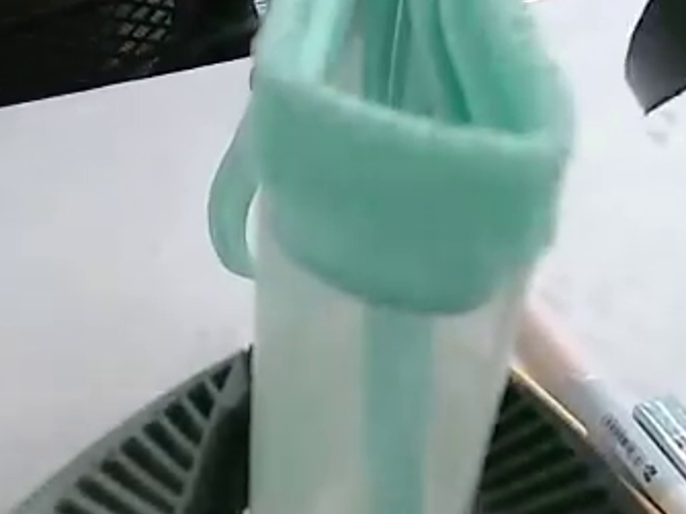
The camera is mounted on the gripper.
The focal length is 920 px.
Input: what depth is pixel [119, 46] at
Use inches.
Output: Pixel [119, 46] appears at a camera distance of 29.6 in.
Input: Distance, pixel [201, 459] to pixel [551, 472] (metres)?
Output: Pixel [201, 459] and pixel [551, 472] are 0.039 m apart.
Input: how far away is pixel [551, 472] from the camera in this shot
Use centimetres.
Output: The distance from the camera to pixel [551, 472] is 10.4 cm.
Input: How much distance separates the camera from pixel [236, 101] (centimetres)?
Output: In this image, the depth of pixel [236, 101] is roughly 47.5 cm.
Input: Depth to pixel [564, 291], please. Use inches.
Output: The estimated depth of pixel [564, 291] from the camera is 14.9 in.
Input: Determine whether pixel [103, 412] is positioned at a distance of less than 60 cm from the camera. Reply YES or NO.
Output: YES
